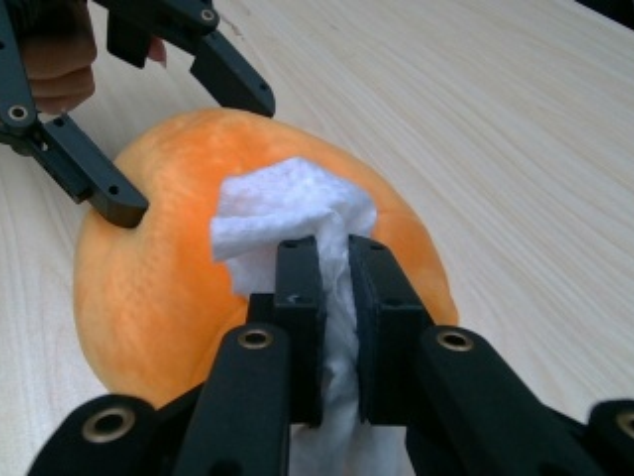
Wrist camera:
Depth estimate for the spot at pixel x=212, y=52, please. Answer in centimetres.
Roughly 16.5 cm from the viewpoint.
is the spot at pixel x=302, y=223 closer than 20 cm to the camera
Yes
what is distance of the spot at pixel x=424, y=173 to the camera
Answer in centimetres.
Estimated at 28.0 cm.
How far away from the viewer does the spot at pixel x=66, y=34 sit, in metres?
0.170 m, roughly.
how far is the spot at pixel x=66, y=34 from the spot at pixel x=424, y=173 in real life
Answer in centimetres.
Close to 20.8 cm.
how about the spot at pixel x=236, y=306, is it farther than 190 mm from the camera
No
